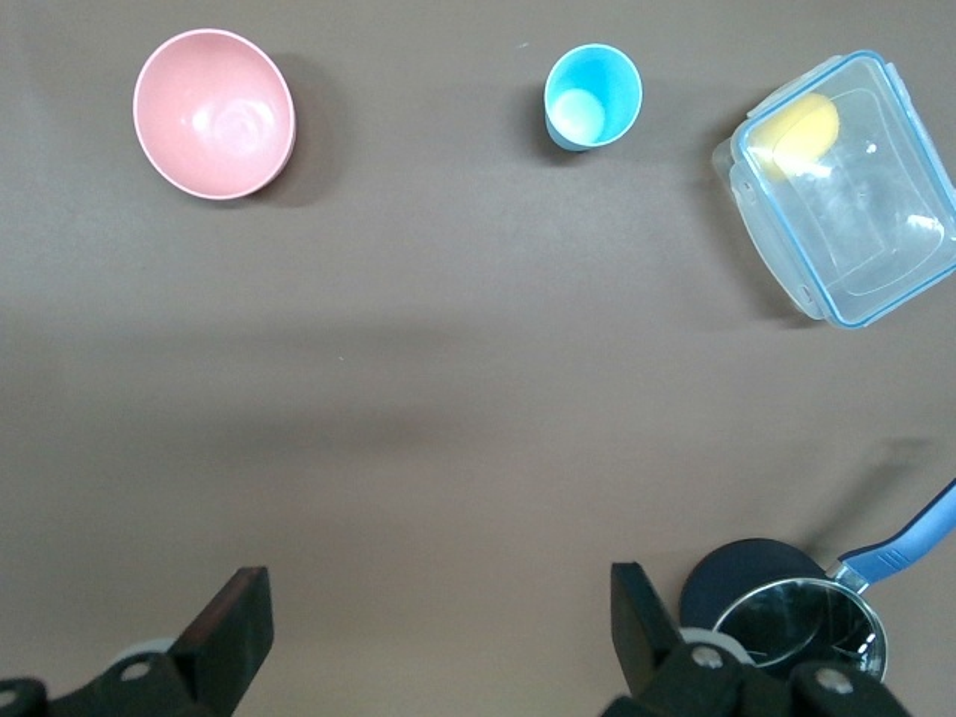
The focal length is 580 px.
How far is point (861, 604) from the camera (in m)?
0.53
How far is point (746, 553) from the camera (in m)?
0.58
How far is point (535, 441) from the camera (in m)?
0.58
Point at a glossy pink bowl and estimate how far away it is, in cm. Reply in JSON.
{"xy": [214, 112], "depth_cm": 51.5}
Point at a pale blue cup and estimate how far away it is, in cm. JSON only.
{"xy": [592, 88], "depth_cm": 51.3}
